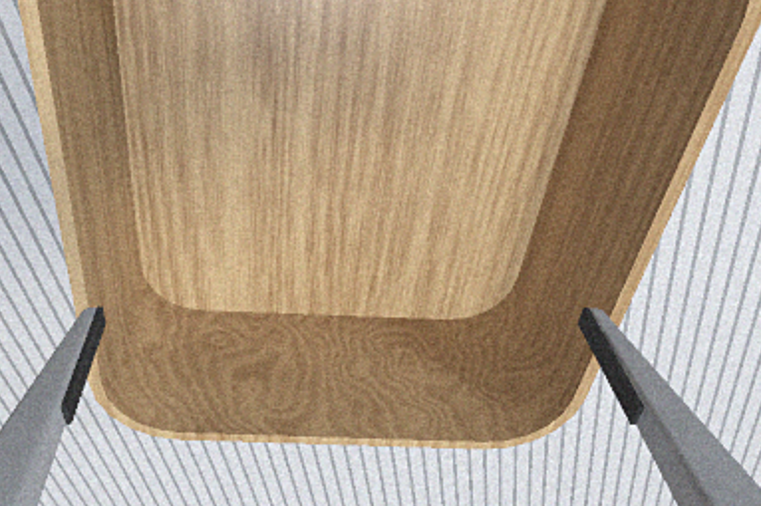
Query: Along the gripper's pointing direction, would the bin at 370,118 lie beyond a 30 centimetres advance? Yes or no?
Result: No.
Query: I need to know whether the spot at 275,84 is less than 40 centimetres from the hand's fingertips. Yes or no?
Result: Yes.
Query: Tell me if the bin is further right than the fingers. Yes or no?
Result: Yes.
